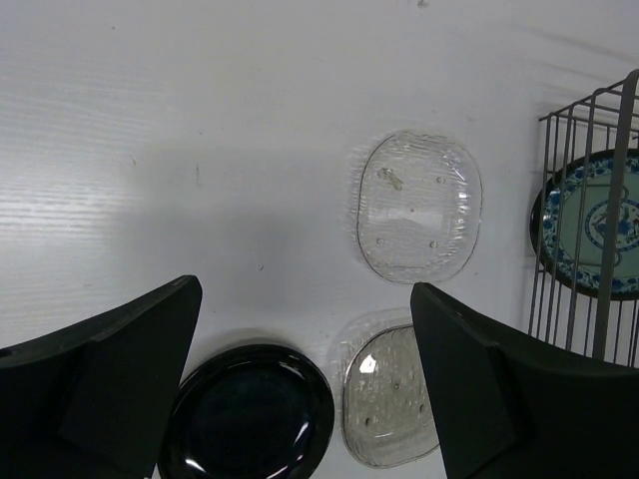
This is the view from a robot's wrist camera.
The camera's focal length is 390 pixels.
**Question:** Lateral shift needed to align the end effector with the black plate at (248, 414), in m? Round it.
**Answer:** 0.05 metres left

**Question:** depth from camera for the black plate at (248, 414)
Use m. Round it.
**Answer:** Approximately 0.33 metres

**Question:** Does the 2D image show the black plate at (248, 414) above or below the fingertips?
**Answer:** Below

